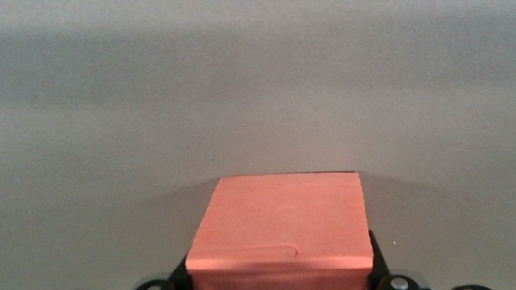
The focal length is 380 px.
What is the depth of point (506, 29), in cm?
15.6
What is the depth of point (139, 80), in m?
0.15
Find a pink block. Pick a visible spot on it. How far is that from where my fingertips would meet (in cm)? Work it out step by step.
Where the fingertips would meet: at (287, 245), depth: about 16.4 cm
Pink block: at (280, 257), depth: about 11.5 cm
Ahead = object depth - fingertip depth = 11.5 - 16.4 = -4.9 cm
Right of the fingertips: about 0.1 cm
Down from the fingertips: about -1.4 cm
Total distance = sqrt(ahead^2 + right^2 + down^2) = sqrt((-4.9)^2 + 0.1^2 + (-1.4)^2) = 5.1 cm
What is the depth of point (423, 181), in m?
0.17
